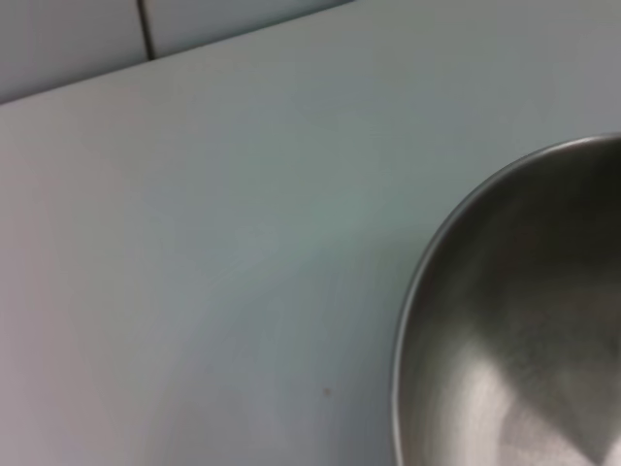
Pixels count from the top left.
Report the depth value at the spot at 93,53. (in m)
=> 0.311 m
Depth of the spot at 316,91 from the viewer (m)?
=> 0.335 m
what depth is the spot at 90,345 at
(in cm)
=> 26.1 cm
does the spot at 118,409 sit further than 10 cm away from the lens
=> yes
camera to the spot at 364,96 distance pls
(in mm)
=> 337 mm
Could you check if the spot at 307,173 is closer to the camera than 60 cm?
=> yes
